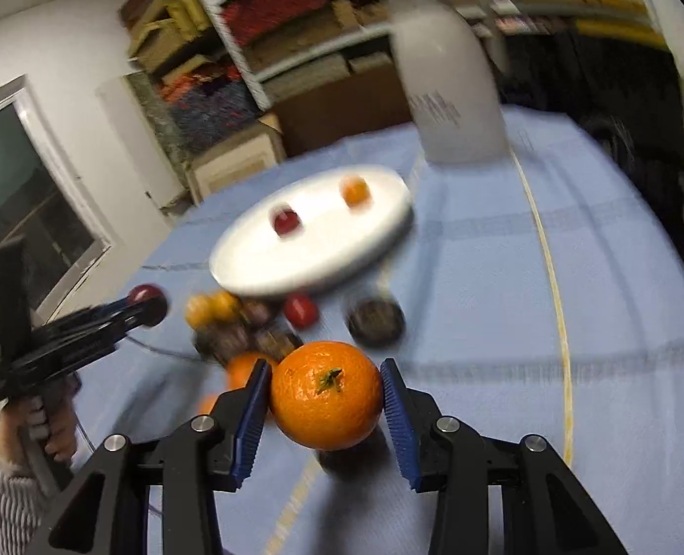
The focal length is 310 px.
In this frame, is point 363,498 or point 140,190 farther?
point 140,190

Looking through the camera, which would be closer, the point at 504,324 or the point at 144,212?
the point at 504,324

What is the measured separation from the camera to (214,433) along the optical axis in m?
0.07

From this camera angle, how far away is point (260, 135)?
1237 millimetres

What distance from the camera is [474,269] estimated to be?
0.807 ft

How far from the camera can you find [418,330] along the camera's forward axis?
0.729 feet

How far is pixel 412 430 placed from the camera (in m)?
0.07

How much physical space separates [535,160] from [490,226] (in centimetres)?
17.0

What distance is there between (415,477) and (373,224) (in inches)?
12.01

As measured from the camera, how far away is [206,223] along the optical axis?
2.083 feet

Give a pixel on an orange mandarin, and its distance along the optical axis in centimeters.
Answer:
(327, 395), 9.8 centimeters

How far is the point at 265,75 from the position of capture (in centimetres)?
109.2

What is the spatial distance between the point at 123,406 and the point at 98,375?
0.14m

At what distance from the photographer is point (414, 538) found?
4.42 inches

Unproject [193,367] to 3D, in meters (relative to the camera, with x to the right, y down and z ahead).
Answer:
(-0.155, 0.094, 0.284)

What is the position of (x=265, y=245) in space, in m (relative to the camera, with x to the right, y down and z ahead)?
(-0.103, -0.044, 0.407)

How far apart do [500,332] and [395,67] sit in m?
1.14

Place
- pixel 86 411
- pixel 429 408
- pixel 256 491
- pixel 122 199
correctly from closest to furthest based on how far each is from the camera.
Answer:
pixel 429 408, pixel 256 491, pixel 86 411, pixel 122 199
